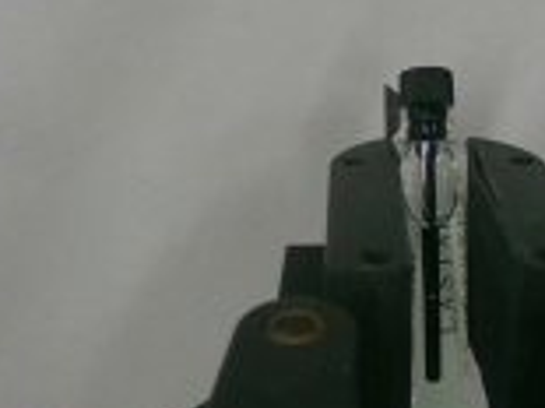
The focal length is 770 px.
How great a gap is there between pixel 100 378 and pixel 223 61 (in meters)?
0.057

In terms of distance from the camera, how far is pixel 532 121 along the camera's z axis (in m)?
0.128

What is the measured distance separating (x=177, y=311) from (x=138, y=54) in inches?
1.80

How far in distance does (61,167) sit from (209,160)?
0.025 metres

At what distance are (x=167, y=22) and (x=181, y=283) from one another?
46 mm

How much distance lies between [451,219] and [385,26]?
0.186 feet

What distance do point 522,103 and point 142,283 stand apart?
2.83 inches

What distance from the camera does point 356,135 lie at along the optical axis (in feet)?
0.432

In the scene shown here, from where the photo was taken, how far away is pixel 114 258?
134mm

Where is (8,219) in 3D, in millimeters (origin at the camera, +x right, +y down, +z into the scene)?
(-44, 2, 137)

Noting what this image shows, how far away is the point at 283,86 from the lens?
134mm

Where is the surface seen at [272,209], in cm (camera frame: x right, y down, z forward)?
(0.0, 0.1, 13.1)

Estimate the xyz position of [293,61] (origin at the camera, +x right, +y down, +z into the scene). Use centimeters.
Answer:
(0.4, -2.5, 13.5)

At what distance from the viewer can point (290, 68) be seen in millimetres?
135

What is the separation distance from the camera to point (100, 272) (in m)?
0.133

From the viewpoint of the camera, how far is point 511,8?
13.2cm

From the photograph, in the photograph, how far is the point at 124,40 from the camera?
139mm

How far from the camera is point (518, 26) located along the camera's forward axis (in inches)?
5.16
